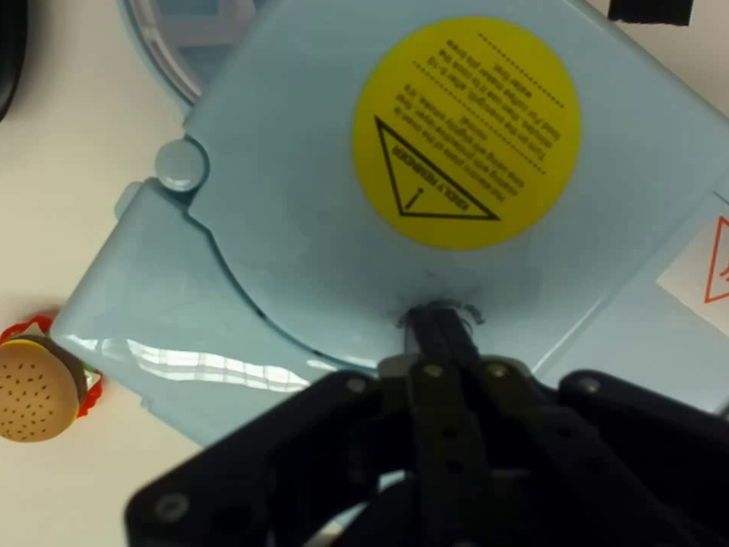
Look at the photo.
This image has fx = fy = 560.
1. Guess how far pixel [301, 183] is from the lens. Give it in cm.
approximately 16.5 cm
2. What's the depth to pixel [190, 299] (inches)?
approximately 6.8 in
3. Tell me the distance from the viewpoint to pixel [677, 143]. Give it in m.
approximately 0.170 m
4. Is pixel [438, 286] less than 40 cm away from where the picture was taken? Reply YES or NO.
YES
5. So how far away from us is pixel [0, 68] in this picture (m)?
approximately 0.325 m
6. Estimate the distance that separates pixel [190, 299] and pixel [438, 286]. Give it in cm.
approximately 7.8 cm
